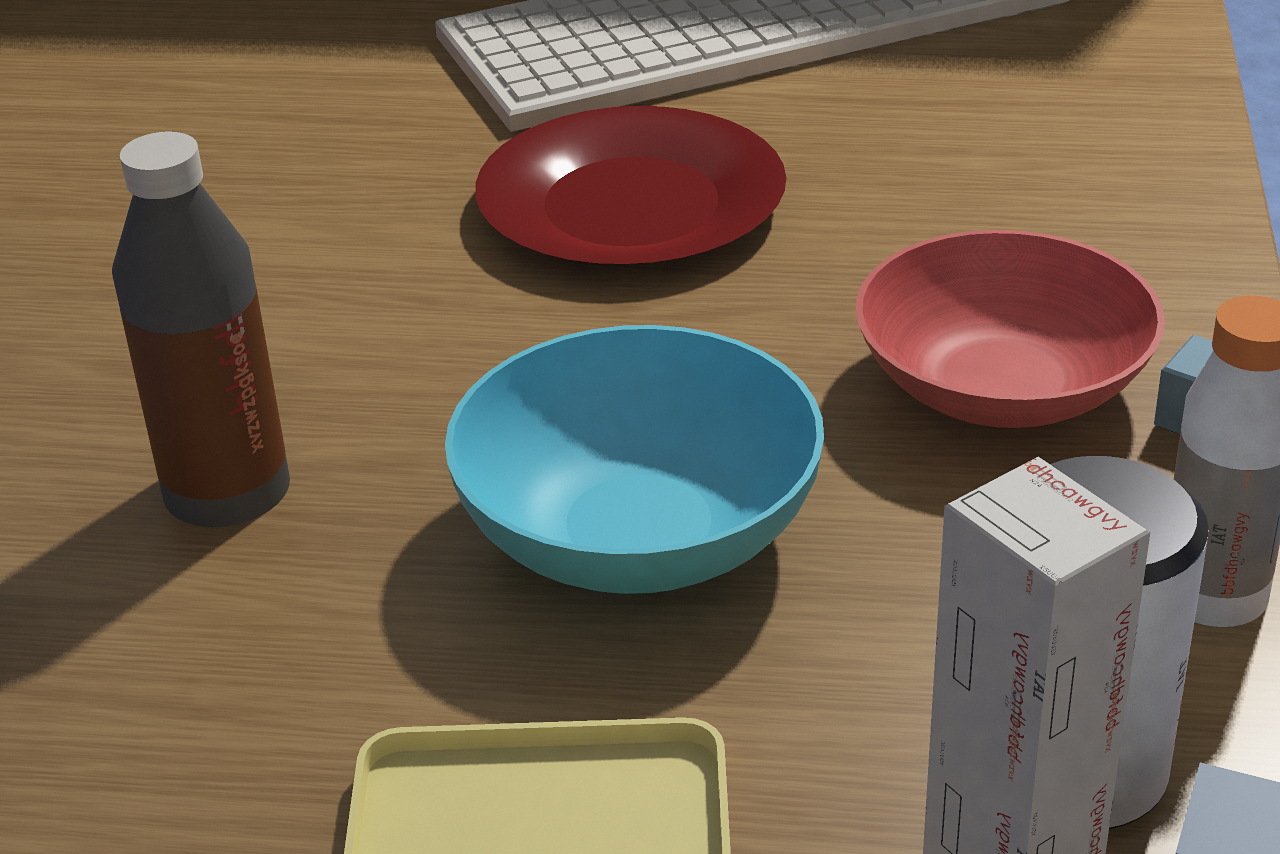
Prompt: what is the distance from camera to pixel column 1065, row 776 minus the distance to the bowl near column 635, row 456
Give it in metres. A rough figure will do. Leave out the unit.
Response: -0.29

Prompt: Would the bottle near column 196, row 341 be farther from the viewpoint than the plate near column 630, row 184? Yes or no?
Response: no

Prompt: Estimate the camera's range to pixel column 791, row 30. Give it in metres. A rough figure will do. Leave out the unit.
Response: 1.21

